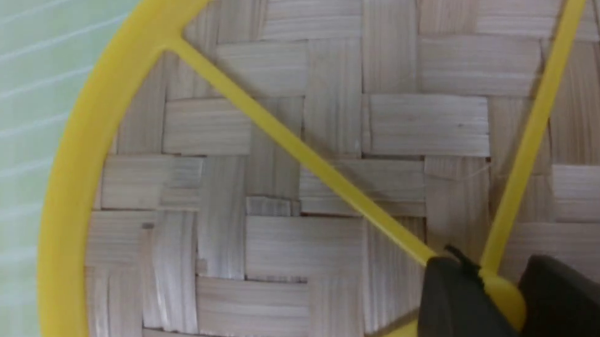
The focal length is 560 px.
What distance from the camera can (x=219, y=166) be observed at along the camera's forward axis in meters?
0.141

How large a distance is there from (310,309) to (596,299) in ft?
0.194

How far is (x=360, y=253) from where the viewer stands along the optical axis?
0.434ft

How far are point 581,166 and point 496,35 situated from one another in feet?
0.121

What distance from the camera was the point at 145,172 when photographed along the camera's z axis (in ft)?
0.474

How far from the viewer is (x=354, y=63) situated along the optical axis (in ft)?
0.457

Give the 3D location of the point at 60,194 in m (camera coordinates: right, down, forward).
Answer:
(-0.063, 0.007, 0.145)

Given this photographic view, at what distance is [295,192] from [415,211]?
29 mm

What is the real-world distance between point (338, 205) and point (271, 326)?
0.033 m

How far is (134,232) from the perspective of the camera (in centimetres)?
14.2

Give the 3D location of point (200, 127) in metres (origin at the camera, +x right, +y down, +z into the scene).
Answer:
(-0.026, -0.011, 0.144)

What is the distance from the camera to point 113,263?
143mm

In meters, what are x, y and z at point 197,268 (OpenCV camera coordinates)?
(-0.025, 0.025, 0.137)

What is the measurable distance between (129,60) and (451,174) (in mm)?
88

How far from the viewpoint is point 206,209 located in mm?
138

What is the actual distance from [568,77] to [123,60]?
112mm

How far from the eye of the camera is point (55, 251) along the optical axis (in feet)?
0.476

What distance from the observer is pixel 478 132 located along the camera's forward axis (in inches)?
5.27
